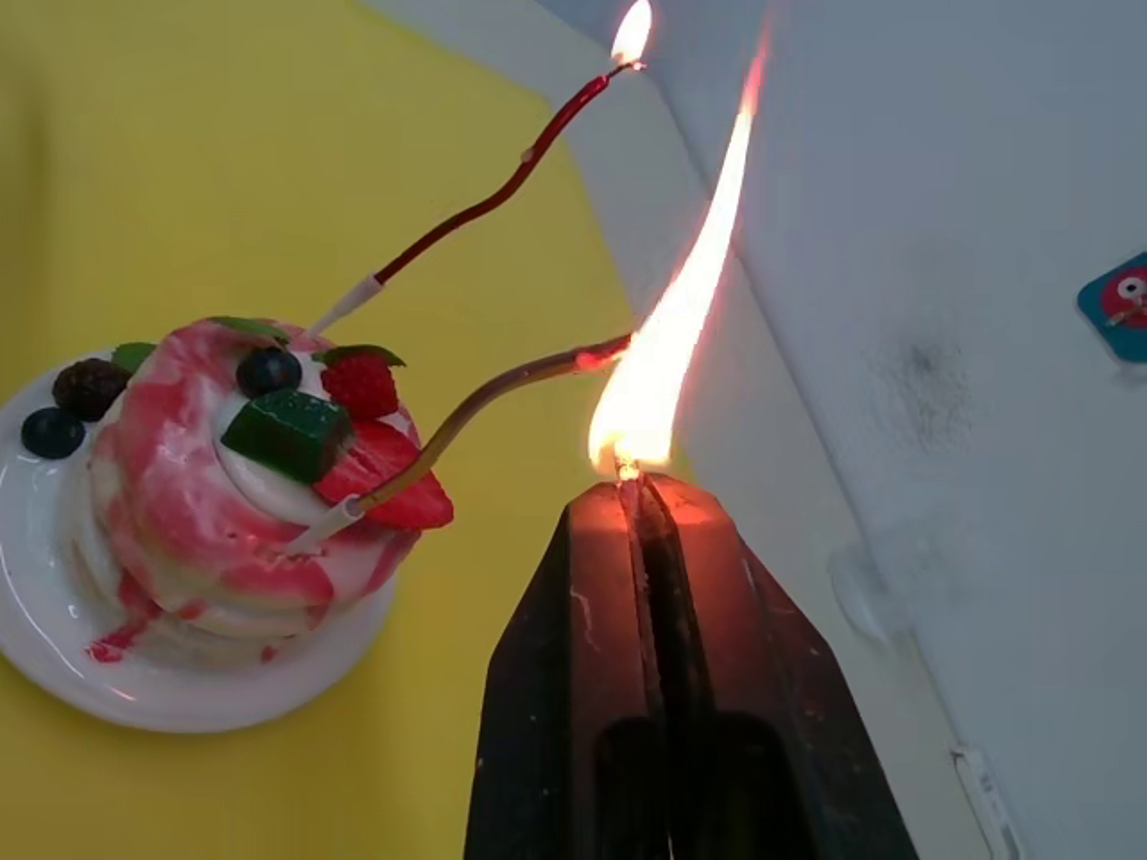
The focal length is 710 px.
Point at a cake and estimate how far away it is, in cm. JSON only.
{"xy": [244, 425], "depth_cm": 15.9}
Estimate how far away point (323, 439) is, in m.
0.16
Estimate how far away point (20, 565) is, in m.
0.17
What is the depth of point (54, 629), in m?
0.17
